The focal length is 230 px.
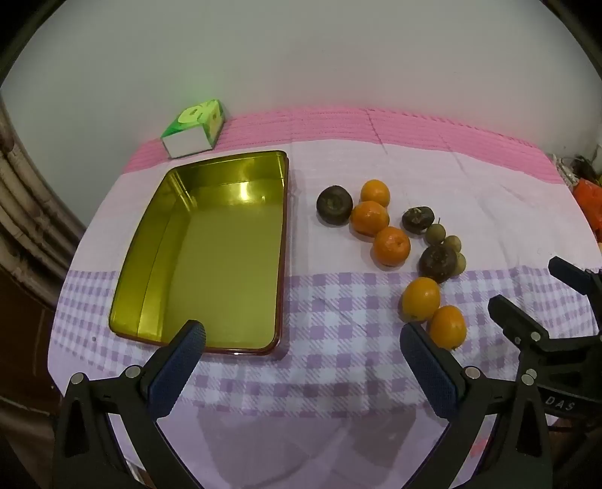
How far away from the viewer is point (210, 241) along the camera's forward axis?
0.848 ft

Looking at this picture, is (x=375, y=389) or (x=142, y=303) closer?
(x=375, y=389)

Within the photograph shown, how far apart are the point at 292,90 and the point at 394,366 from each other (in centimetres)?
49.7

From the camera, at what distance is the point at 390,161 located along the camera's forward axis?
0.317 meters

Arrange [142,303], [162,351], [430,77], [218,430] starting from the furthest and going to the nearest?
[430,77], [142,303], [218,430], [162,351]

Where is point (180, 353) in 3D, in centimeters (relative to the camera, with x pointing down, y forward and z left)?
(4.0, 7.9, 4.9)

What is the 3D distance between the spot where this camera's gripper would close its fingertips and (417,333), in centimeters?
6.6

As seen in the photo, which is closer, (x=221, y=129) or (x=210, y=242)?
(x=210, y=242)

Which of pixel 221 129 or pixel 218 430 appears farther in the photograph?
pixel 221 129

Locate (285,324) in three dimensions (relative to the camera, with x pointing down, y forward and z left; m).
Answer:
(0.063, 0.203, 0.015)

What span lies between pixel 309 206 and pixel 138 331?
0.251 m

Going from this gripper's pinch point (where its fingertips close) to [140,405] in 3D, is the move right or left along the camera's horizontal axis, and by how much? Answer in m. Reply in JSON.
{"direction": "left", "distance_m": 0.049}

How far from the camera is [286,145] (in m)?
0.355

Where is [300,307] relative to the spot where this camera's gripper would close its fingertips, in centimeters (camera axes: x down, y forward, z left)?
(1.4, 8.0, 0.0)

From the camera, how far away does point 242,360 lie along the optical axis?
0.187 m

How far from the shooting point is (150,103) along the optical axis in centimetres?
36.9

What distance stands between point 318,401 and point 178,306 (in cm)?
16.9

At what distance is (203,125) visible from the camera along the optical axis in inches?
13.15

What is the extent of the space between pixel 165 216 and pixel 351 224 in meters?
0.242

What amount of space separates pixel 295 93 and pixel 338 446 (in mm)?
558

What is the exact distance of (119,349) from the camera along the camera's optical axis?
7.48 inches

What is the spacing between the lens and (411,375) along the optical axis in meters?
0.166

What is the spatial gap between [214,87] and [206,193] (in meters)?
0.280

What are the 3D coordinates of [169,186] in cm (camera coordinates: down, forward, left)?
(-9.6, 27.9, 18.6)

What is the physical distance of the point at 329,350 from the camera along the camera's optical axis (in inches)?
7.36

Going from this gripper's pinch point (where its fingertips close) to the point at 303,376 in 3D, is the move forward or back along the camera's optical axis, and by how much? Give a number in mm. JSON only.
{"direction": "forward", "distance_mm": 46}

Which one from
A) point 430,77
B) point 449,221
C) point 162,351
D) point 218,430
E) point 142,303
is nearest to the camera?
point 162,351
